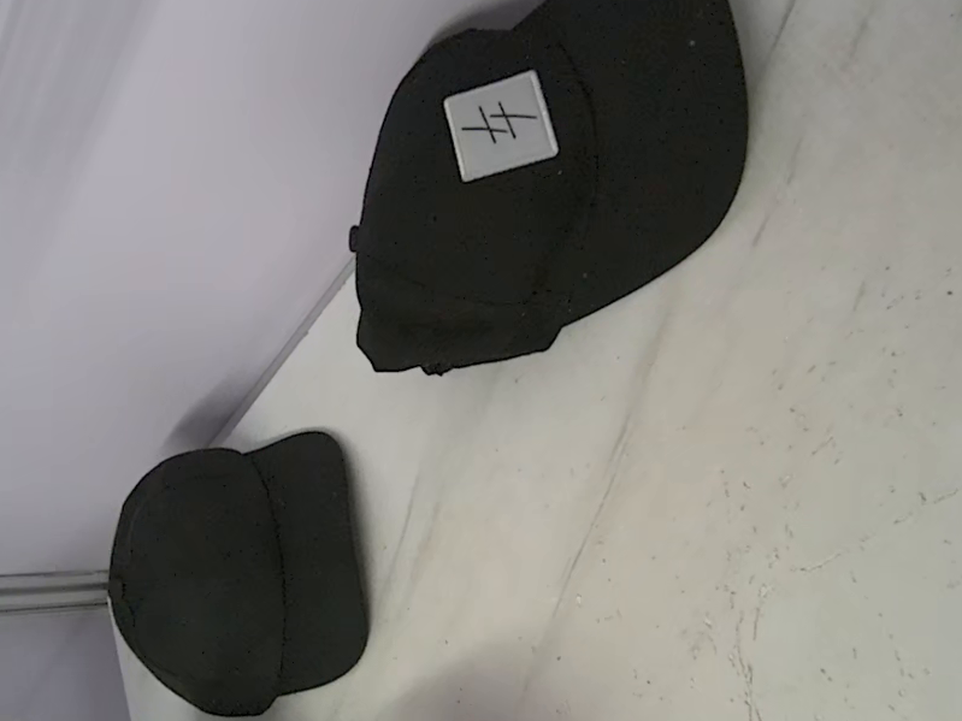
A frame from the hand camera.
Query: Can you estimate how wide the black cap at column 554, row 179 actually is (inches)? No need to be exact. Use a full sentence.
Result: Measured across, the black cap at column 554, row 179 comes to 8 inches.
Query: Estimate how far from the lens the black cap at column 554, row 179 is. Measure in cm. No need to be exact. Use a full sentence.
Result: The black cap at column 554, row 179 sits 41 centimetres from the camera.
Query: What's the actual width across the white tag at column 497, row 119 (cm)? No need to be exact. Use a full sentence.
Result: A gripper closing on the white tag at column 497, row 119 needs an opening of about 5 centimetres.
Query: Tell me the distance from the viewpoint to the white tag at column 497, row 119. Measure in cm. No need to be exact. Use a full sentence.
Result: The distance from the camera to the white tag at column 497, row 119 is 42 centimetres.
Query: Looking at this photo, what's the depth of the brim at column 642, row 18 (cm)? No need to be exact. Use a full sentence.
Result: The brim at column 642, row 18 is at a depth of 39 centimetres.
